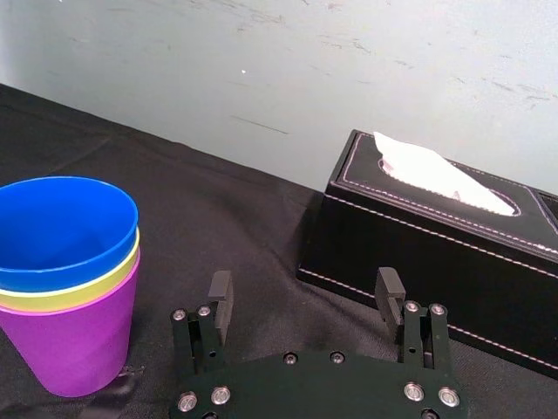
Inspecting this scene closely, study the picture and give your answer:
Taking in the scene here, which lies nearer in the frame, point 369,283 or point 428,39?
point 369,283

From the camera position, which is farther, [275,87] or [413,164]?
[275,87]

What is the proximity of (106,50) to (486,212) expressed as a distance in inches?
29.71

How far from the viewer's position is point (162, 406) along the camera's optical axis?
0.18 meters

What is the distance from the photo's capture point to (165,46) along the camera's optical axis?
0.65 m

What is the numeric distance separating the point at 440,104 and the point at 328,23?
0.737 feet

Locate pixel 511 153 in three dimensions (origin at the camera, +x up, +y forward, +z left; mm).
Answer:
(102, 561, -377)

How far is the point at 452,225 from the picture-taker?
0.22 meters

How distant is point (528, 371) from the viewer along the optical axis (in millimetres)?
258

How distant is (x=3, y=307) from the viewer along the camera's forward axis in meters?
0.12

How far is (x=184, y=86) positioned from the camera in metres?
0.68

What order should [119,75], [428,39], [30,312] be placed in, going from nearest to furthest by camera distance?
[30,312], [428,39], [119,75]

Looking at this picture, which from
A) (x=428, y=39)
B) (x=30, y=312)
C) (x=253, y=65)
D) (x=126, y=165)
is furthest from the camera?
(x=253, y=65)

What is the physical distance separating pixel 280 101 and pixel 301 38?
112 millimetres

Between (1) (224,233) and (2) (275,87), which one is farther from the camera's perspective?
(2) (275,87)

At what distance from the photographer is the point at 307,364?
12.3cm

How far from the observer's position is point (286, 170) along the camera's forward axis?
2.315 ft

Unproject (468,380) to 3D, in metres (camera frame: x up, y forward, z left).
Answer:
(-0.117, 0.240, -0.131)

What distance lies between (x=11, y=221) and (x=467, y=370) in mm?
294

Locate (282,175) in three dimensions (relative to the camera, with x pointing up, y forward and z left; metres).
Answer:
(0.083, 0.713, -0.001)

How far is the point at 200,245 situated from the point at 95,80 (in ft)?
2.11

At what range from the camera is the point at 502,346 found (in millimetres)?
257

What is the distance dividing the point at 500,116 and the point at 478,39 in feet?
0.41
